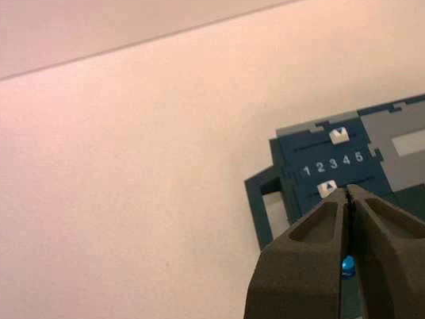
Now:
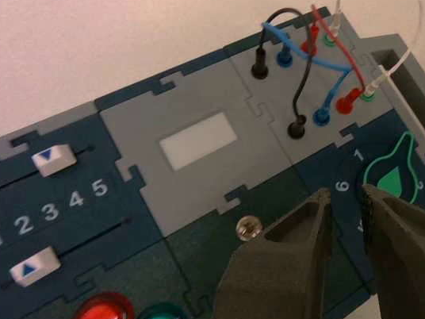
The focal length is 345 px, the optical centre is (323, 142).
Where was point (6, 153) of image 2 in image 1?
[313, 129]
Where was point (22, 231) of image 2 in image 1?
[319, 170]
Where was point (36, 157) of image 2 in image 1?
[332, 131]
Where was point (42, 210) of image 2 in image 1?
[329, 161]
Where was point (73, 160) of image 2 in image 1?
[347, 138]
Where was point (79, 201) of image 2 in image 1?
[348, 161]
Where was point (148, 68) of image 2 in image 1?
[362, 105]
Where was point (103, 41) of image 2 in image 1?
[336, 86]
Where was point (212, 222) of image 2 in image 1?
[421, 190]
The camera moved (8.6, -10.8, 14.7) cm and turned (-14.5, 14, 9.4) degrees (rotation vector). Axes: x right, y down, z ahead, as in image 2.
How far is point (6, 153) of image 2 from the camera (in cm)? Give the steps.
Same point in image 1: (313, 129)
Lens distortion: small
Without the rotation = (313, 129) rotated by (14.5, -14, -9.4) degrees = (214, 46)
Disparity in x = 214 - 6 = 208 px
Pixels from centre = 214 - 323 = -109 px
Depth = (focal length * move right - pixels from centre * move ahead) / disparity = (345 * 8.6 - (-109) * 14.7) / 208 = (2967 - (-1602.3)) / 208 = 4569.3 / 208 = 22.0 cm
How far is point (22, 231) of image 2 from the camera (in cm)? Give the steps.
Same point in image 1: (319, 170)
Lens distortion: small
Without the rotation = (319, 170) rotated by (14.5, -14, -9.4) degrees = (230, 89)
Disparity in x = 230 - 22 = 208 px
Pixels from centre = 230 - 323 = -93 px
Depth = (focal length * move right - pixels from centre * move ahead) / disparity = (345 * 8.6 - (-93) * 14.7) / 208 = (2967 - (-1367.1)) / 208 = 4334.1 / 208 = 20.8 cm
